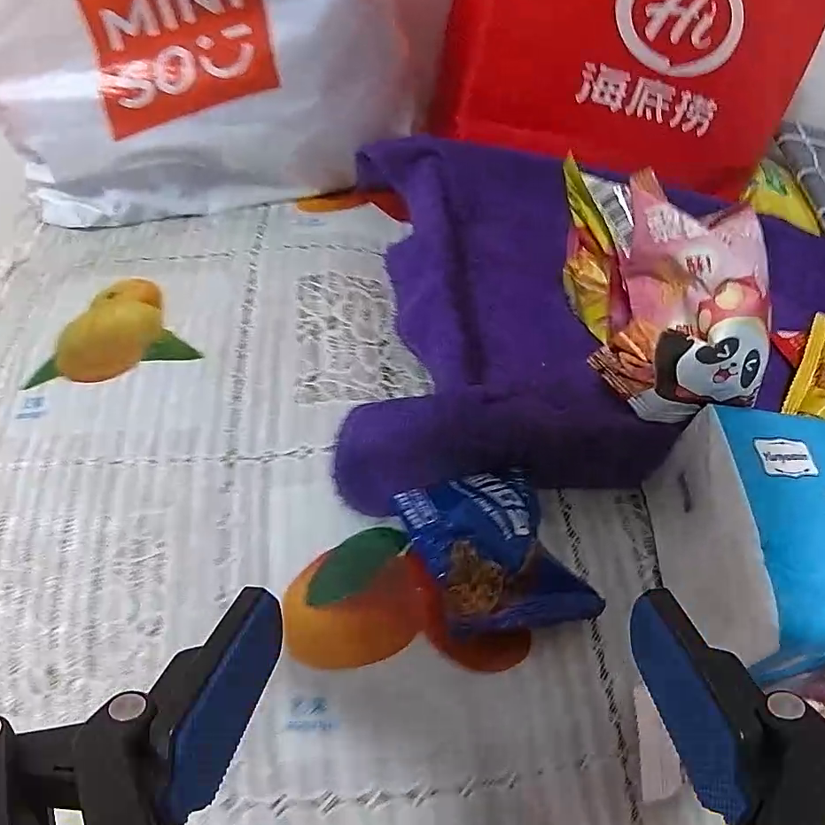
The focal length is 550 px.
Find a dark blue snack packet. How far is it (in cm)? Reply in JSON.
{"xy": [474, 525], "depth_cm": 17.2}
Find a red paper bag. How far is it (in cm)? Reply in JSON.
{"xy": [642, 2], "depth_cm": 21.3}
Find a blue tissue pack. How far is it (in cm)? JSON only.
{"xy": [804, 538], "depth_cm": 14.4}
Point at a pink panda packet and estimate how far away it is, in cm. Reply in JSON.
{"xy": [690, 346], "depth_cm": 15.3}
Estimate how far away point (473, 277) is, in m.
0.261
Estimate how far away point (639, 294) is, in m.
0.178
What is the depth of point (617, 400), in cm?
19.3
